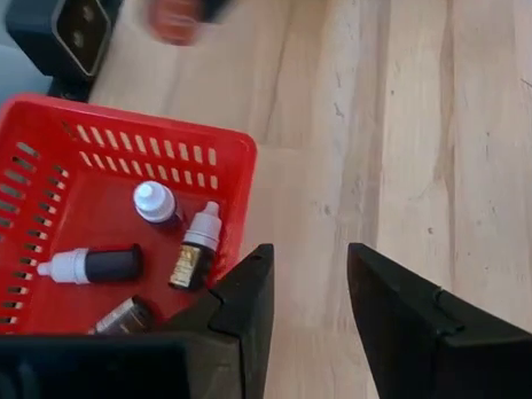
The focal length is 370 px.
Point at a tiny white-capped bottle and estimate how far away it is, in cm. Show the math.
Pixel: (155, 203)
Endpoints: (138, 212), (175, 200)
Span in pixels = sqrt((175 - 138)**2 + (212 - 200)**2) = 39 px
Actual span ~ 1.8 cm
Depth = focal length * actual span / span in pixels = 370 * 1.8 / 39 = 17.1 cm
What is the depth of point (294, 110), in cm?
23.5
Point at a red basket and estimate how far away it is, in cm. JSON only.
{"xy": [69, 154], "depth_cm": 19.3}
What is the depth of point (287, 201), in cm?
21.6
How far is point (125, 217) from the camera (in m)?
0.203
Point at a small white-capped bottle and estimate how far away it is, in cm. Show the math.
Pixel: (198, 248)
Endpoints: (185, 289), (214, 202)
Span in pixels = sqrt((214 - 185)**2 + (289 - 202)**2) = 92 px
Actual span ~ 4.8 cm
Depth = focal length * actual span / span in pixels = 370 * 4.8 / 92 = 19.3 cm
